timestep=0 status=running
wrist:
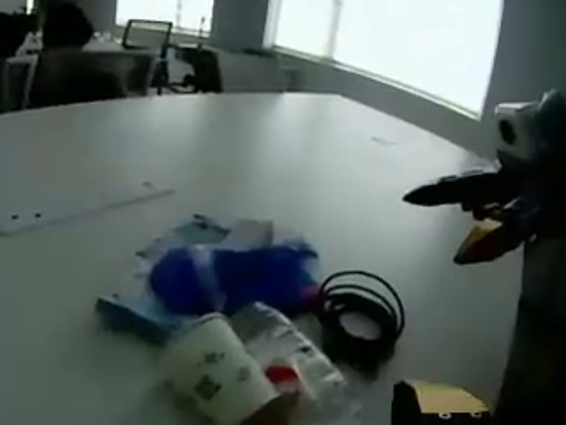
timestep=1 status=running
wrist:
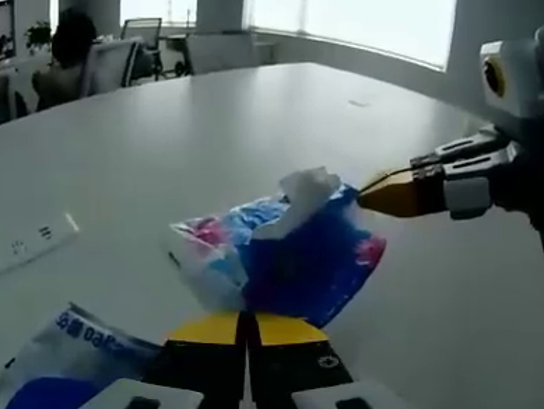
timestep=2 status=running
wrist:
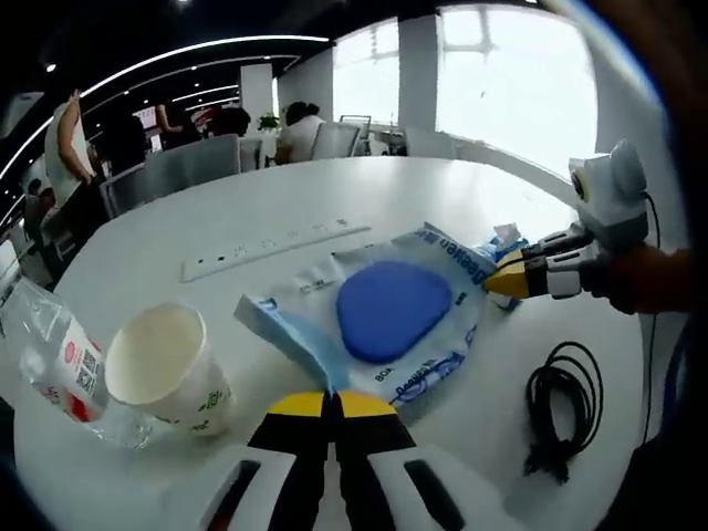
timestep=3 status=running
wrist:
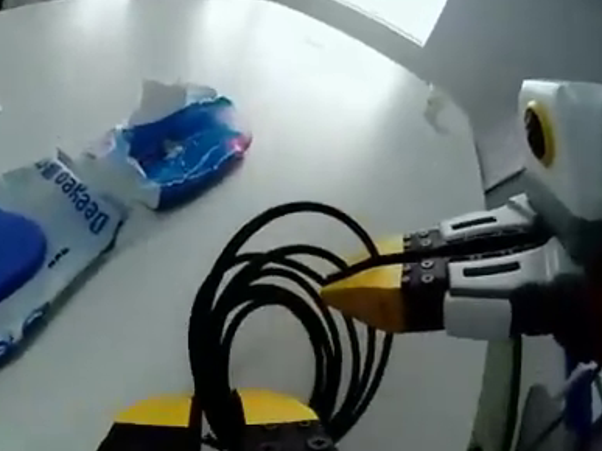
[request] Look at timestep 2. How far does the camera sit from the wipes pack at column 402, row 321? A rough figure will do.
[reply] About 17 cm
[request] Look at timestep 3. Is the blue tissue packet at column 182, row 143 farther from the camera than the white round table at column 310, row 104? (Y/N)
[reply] N
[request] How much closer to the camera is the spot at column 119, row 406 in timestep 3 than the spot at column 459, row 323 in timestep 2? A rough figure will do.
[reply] 4 cm
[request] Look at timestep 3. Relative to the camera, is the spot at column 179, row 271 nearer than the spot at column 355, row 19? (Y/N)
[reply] Y
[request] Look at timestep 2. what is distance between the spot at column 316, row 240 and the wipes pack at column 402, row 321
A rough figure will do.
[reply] About 19 cm
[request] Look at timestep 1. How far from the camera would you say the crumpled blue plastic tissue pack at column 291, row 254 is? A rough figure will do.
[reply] About 14 cm
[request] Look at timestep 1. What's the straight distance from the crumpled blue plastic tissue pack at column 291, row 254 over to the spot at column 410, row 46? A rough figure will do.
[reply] About 218 cm
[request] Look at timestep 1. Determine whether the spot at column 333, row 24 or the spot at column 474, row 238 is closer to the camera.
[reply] The spot at column 474, row 238
